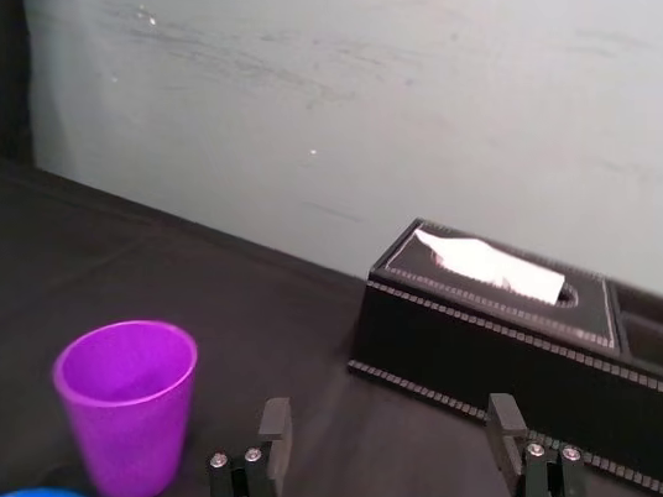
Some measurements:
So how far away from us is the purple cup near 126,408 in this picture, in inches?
9 inches

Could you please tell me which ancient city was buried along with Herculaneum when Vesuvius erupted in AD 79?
Pompeii

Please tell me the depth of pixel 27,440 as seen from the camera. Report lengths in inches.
12 inches

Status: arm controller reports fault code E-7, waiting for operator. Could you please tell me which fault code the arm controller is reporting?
The arm controller is reporting fault code E-7.

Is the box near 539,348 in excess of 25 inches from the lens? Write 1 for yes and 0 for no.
0

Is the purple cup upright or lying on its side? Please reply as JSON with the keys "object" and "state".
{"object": "purple cup", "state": "upright"}

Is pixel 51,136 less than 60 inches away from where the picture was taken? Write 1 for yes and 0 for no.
1

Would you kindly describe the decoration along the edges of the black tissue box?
Its edges are trimmed with lines of light-coloured stitching.

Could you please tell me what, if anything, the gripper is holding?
The gripper isn't holding anything.

